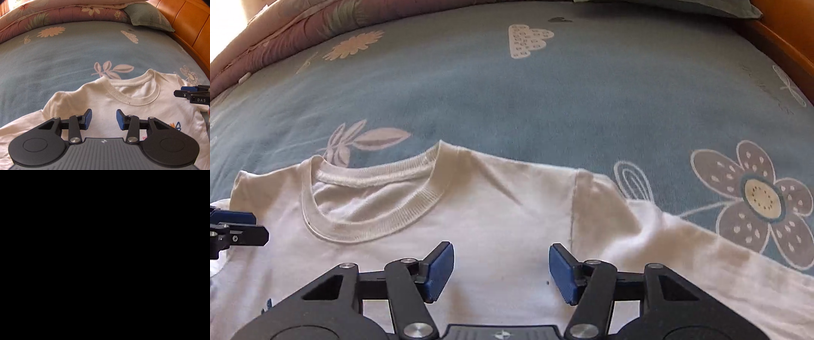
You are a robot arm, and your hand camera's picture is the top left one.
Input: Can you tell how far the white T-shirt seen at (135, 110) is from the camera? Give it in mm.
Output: 197 mm
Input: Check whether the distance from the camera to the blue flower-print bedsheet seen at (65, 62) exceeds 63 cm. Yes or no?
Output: no
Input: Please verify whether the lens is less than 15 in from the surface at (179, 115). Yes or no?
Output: yes
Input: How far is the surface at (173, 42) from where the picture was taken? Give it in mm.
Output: 561 mm
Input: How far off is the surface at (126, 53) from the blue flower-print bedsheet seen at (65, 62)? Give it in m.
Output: 0.201 m
